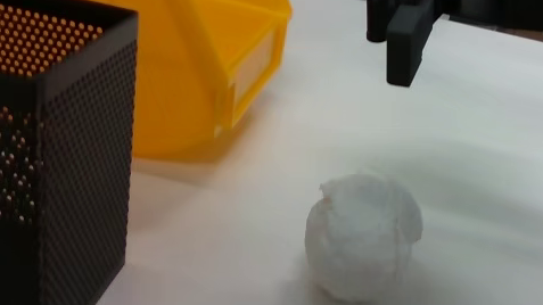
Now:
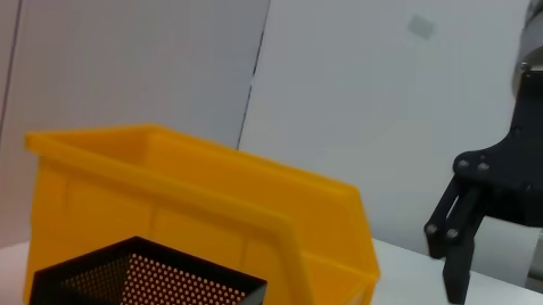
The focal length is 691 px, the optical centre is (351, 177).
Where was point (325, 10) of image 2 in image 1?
out of view
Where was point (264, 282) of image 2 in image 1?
[133, 13]
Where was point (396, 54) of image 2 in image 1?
out of view
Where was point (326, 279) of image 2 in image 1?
[228, 22]
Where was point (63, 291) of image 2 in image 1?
out of view
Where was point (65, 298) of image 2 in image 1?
out of view
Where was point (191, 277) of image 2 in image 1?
[35, 14]
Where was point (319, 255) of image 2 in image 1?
out of view
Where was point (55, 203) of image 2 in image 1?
out of view
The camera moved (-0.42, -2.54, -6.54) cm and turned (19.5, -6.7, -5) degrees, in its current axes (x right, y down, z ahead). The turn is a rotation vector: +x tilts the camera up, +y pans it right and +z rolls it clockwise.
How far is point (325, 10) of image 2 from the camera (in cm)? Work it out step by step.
Match in image 1: out of view, so can't triangulate
Estimated depth ≈ 87.0 cm
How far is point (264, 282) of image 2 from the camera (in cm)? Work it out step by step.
Match in image 1: (133, 13)
Lens distortion: small
Corrected for the turn = (133, 13) rotated by (-19.5, 6.7, 5) degrees = (228, 239)
Disparity in y = 239 − 282 = -43 px
Pixels from centre = 239 − 177 = 62 px
Depth = (focal length × move down − pixels from centre × move ahead) ÷ disparity = (691 × (-2.54) − 62 × (-6.54)) ÷ (-43) = (-1755.14 − (-405.48)) ÷ (-43) = -1349.66 ÷ (-43) = 31.4 cm
